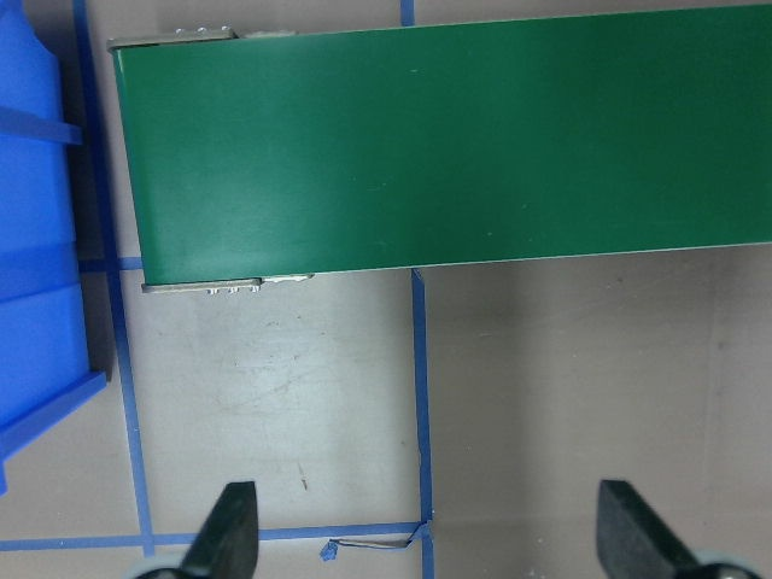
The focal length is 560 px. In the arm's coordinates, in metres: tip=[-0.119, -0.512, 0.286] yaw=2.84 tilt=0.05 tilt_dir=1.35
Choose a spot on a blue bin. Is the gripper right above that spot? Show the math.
Blue bin: at (46, 380)
Spot straight below the gripper: (403, 306)
Offset right in the picture ~ -0.247 m
Offset up in the picture ~ -0.037 m
Picture right, in the arm's axes = (cos(yaw), sin(yaw)) = (cos(2.84), sin(2.84)) = (-0.955, 0.297)
Picture up, in the arm's axes = (-sin(yaw), cos(yaw)) = (-0.297, -0.955)
Move = offset right * picture right + offset up * picture up = -0.247 * (-0.955, 0.297) + (-0.037) * (-0.297, -0.955) = (0.247, -0.038) m
Goal = tip + move = (-0.119, -0.512) + (0.247, -0.038) = (0.128, -0.550) m
Distance to move = sqrt(0.247**2 + (-0.038)**2) = 0.250 m
Lined up (within 0.02 m)? 0.250 >= 0.02, so no
